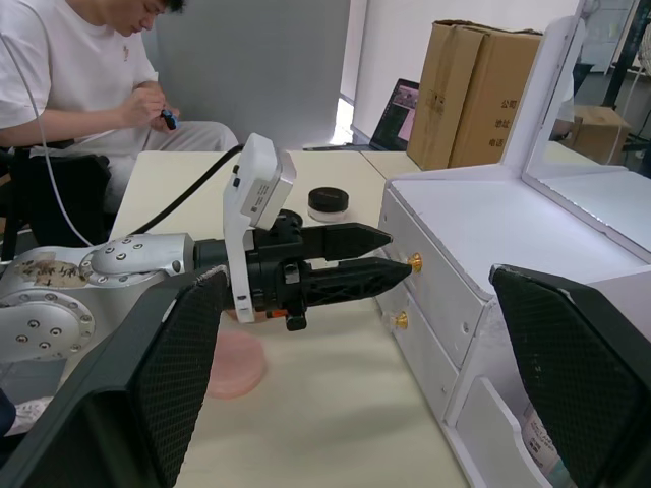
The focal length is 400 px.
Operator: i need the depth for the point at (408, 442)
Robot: 10.5 inches
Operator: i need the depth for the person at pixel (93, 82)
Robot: 41.3 inches
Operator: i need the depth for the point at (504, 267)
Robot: 4.0 inches
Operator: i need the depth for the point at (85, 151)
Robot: 40.6 inches
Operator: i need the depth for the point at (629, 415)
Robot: 2.4 inches
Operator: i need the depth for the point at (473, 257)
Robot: 9.6 inches
